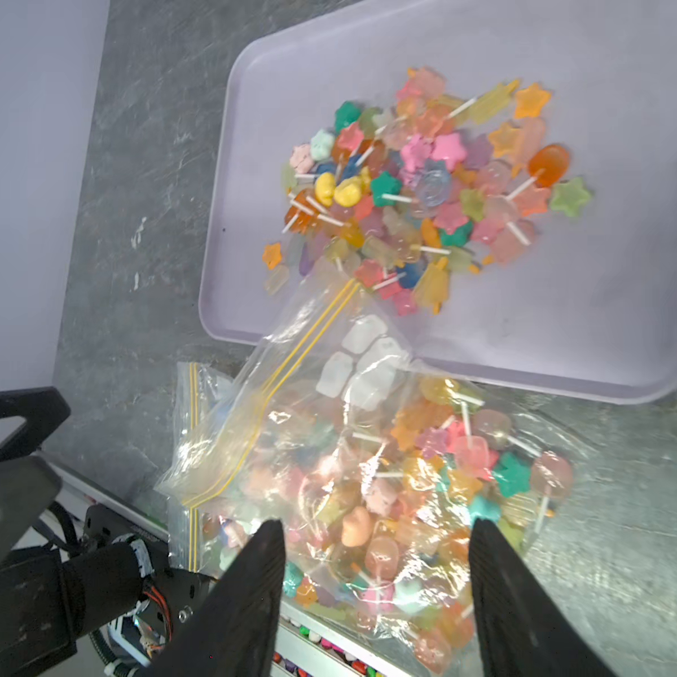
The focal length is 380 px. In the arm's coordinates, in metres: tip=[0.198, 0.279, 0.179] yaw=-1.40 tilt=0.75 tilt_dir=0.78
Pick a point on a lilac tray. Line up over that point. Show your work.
Lilac tray: at (583, 320)
Spot straight below the gripper: (498, 449)
Gap right in the picture ~ 0.051 m
Gap up in the picture ~ 0.073 m
Picture right, in the arm's axes = (cos(yaw), sin(yaw)) = (cos(-1.40), sin(-1.40)) = (0.170, -0.985)
Picture up, in the arm's axes = (-sin(yaw), cos(yaw)) = (0.985, 0.170)
Move = gap right * picture right + gap up * picture up = 0.051 * (0.170, -0.985) + 0.073 * (0.985, 0.170) = (0.081, -0.038) m
Goal = tip + move = (0.198, 0.279) + (0.081, -0.038) = (0.279, 0.241) m
Distance to move = sqrt(0.081**2 + (-0.038)**2) = 0.089 m
Lined up before the move (within 0.02 m)? 0.089 >= 0.02, so no
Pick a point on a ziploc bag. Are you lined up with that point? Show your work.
Ziploc bag: at (357, 445)
Spot straight below the gripper: (498, 449)
Gap right in the picture ~ -0.094 m
Gap up in the picture ~ -0.002 m
Picture right, in the arm's axes = (cos(yaw), sin(yaw)) = (cos(-1.40), sin(-1.40)) = (0.170, -0.985)
Picture up, in the arm's axes = (-sin(yaw), cos(yaw)) = (0.985, 0.170)
Move = gap right * picture right + gap up * picture up = -0.094 * (0.170, -0.985) + (-0.002) * (0.985, 0.170) = (-0.018, 0.092) m
Goal = tip + move = (0.198, 0.279) + (-0.018, 0.092) = (0.180, 0.371) m
Distance to move = sqrt((-0.018)**2 + 0.092**2) = 0.094 m
Lined up (within 0.02 m)? 0.094 >= 0.02, so no
